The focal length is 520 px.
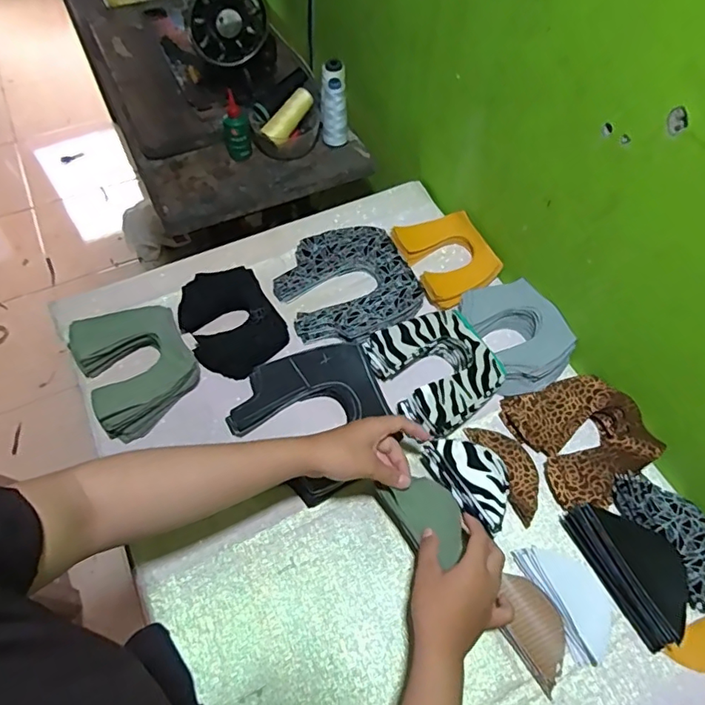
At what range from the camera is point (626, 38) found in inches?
18.81

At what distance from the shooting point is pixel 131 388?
634 millimetres

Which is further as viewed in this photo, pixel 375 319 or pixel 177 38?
pixel 177 38

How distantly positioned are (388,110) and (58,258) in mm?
1355

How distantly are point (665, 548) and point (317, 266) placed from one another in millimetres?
562

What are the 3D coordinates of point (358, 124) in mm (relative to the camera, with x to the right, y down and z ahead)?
(11, -438, 1002)

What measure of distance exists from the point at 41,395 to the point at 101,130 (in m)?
1.129

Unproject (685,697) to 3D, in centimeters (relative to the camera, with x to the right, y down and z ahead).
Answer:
(32.8, 34.1, 51.6)

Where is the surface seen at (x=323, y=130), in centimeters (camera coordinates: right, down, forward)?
(-5.1, -39.9, 94.1)

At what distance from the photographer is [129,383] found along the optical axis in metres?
0.641

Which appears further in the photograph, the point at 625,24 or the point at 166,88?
the point at 166,88

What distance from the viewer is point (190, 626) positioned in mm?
542

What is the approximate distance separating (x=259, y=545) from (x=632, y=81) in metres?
0.603

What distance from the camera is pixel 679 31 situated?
0.434 meters

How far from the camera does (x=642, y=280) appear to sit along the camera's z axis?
54.4 centimetres

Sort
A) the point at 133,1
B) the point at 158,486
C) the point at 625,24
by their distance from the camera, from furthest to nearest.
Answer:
the point at 133,1
the point at 625,24
the point at 158,486

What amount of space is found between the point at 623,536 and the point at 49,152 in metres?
2.263

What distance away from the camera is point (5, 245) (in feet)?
5.813

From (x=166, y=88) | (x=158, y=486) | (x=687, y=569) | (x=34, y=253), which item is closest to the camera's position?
(x=158, y=486)

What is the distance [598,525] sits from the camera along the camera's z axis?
0.566 m

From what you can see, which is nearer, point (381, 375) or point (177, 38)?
point (381, 375)

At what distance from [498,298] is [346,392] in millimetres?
256

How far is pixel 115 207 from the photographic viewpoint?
6.642 ft
